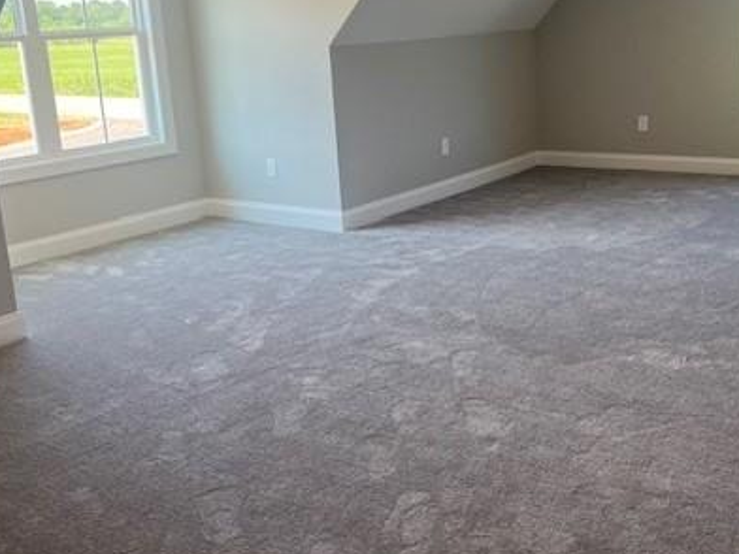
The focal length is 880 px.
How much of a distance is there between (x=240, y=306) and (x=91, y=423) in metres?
1.20

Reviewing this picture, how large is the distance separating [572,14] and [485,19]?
3.16 ft

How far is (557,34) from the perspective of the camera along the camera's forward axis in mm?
7032

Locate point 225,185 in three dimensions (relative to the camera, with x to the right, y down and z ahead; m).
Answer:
(-0.97, -0.62, 6.06)

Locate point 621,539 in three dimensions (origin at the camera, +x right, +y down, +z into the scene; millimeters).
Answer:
(627, 653, 2189)

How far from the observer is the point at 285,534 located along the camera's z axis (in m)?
2.36

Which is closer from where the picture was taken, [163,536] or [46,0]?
[163,536]

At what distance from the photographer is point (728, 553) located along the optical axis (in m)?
2.09

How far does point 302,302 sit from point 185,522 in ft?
5.98

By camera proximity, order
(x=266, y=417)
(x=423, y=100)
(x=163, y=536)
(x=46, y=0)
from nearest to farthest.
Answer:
(x=163, y=536) → (x=266, y=417) → (x=46, y=0) → (x=423, y=100)

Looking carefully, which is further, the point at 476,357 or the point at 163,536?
the point at 476,357

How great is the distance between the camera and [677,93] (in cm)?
655

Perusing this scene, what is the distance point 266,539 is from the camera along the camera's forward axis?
7.69 ft

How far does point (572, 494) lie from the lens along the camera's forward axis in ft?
7.88

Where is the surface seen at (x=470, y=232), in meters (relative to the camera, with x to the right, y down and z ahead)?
(0.61, -0.27, 5.28)

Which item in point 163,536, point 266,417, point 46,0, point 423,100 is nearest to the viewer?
point 163,536

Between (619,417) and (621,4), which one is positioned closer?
(619,417)

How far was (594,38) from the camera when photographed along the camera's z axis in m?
6.84

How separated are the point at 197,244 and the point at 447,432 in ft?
9.87

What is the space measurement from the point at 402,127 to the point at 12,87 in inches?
92.5

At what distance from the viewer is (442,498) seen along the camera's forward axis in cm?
245

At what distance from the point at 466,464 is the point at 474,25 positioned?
444 cm

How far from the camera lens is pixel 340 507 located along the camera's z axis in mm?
2454
